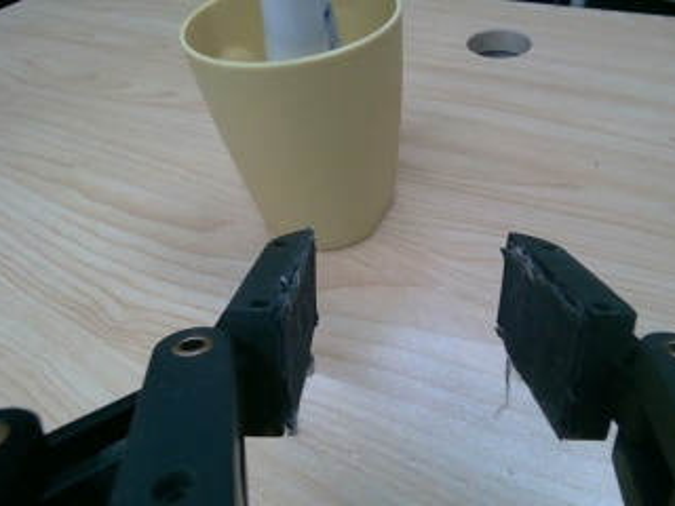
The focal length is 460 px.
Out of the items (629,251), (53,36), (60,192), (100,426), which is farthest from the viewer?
(53,36)

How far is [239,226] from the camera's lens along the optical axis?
0.25 metres

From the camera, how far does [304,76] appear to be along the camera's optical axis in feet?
0.50

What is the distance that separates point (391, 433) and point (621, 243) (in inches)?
5.51

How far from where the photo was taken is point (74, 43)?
45.5cm

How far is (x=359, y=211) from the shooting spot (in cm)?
21.2

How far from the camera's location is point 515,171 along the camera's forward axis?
0.817ft

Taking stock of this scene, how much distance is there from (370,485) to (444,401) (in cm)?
4.0

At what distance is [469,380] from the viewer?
17.4cm

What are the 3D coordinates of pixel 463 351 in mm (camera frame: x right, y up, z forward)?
(51, -40, 183)

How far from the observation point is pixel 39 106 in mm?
376

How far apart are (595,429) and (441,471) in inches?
3.66

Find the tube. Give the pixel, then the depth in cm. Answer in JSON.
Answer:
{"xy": [298, 26], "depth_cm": 15.1}

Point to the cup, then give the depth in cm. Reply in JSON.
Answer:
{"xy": [300, 119], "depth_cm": 16.6}

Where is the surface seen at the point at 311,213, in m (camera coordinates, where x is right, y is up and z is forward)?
(-0.011, 0.017, 0.206)

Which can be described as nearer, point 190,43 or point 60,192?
point 190,43

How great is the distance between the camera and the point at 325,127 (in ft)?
0.56

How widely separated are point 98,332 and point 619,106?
1.053 ft

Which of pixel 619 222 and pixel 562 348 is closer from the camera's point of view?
pixel 562 348
